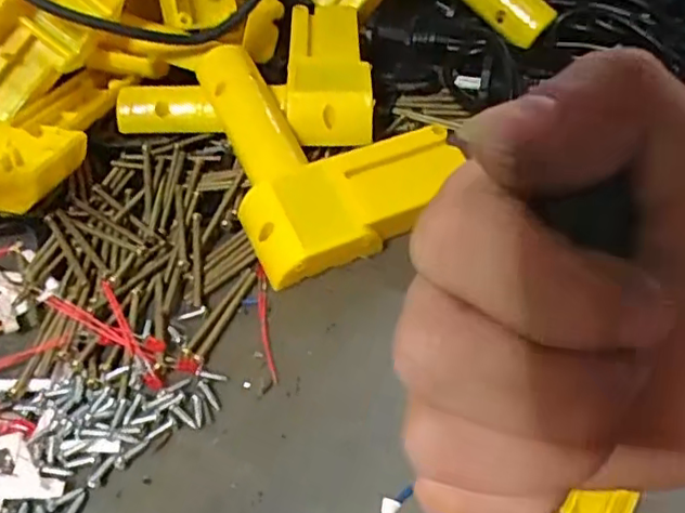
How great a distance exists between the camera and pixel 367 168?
13.11 inches

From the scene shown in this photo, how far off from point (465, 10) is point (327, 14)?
9.5 centimetres

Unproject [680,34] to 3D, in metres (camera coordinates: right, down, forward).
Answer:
(0.218, -0.144, 0.431)

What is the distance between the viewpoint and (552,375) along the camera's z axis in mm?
108

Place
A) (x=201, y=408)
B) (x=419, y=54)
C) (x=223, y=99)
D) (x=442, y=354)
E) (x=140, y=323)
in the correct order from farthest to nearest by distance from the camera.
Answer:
1. (x=419, y=54)
2. (x=223, y=99)
3. (x=140, y=323)
4. (x=201, y=408)
5. (x=442, y=354)

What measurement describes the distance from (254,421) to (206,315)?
6.1cm

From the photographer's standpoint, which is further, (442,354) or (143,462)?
(143,462)

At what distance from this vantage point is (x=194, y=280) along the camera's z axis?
320 millimetres

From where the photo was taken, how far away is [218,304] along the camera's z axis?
31.2 cm

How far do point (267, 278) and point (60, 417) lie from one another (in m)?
0.11

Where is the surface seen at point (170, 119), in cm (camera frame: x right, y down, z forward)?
(-9.7, -7.7, 37.5)

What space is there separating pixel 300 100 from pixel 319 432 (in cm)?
18.5

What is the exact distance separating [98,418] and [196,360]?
0.04 metres

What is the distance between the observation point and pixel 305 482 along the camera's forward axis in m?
0.25

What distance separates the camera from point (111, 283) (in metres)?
0.31

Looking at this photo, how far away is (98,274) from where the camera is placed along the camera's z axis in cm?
31.7

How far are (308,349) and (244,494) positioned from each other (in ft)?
0.23

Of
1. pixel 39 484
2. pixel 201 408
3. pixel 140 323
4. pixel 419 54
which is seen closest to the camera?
pixel 39 484

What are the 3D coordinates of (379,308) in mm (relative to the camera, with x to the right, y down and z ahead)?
(17, 24, 308)

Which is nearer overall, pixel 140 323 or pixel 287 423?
pixel 287 423

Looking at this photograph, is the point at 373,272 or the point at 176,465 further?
the point at 373,272

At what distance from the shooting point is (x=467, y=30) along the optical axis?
0.43 metres

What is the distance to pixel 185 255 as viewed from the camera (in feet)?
1.05
